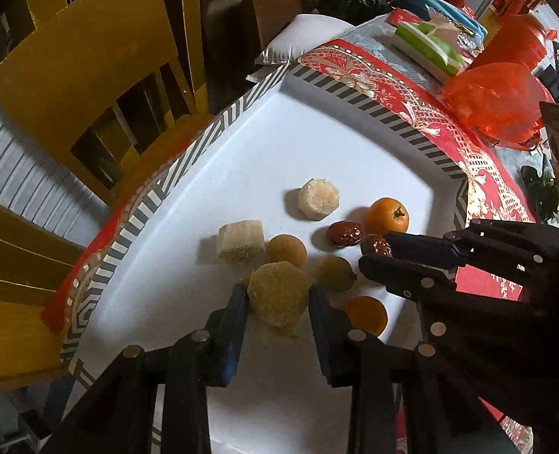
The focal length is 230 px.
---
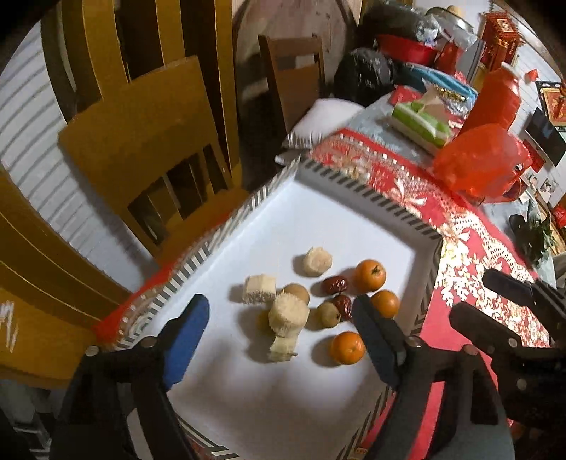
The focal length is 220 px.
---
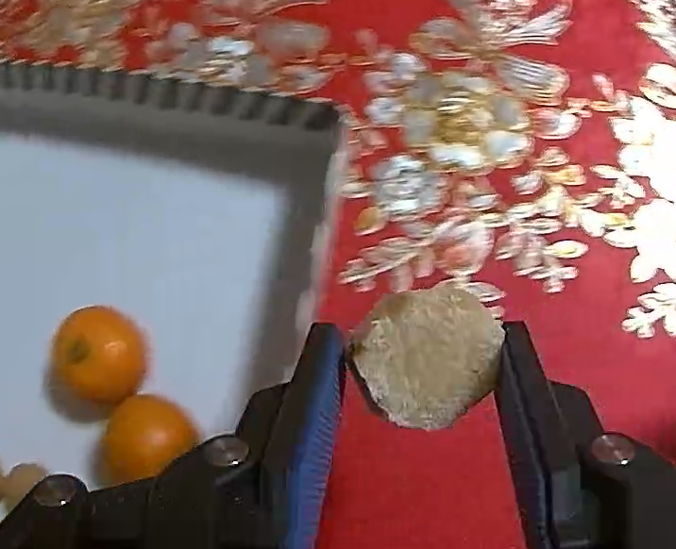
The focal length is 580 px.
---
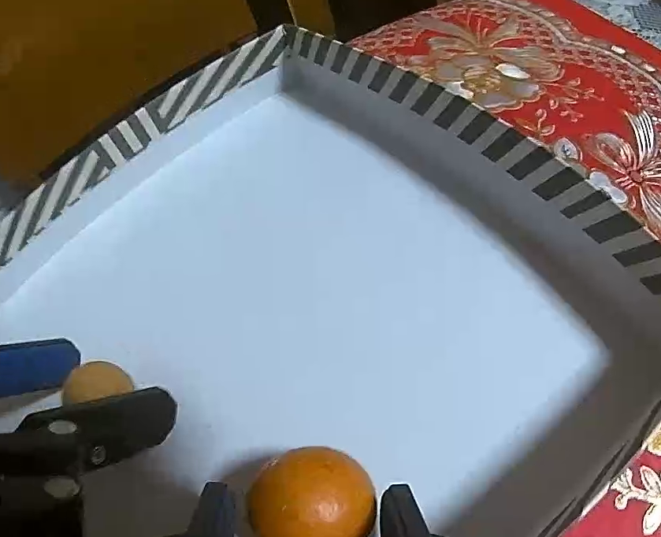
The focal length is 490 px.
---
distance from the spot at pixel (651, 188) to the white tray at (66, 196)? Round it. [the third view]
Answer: 0.24 m.
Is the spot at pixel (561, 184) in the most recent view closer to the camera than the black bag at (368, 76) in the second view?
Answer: Yes.
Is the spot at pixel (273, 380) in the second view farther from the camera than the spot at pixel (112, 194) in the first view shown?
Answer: No.
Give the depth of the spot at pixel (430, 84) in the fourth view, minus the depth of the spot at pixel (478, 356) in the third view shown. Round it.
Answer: 0.06 m.
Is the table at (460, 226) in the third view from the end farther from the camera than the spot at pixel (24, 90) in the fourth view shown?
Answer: No.
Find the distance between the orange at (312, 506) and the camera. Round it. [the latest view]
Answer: 0.10 m.
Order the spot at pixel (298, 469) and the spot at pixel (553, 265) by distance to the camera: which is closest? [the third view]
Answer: The spot at pixel (298, 469).
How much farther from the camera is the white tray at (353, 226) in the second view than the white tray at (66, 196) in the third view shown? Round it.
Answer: 0.04 m.
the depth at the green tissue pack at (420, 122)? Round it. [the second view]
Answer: 0.37 m.
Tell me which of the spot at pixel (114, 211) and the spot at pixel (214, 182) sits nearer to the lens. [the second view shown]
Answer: The spot at pixel (114, 211).
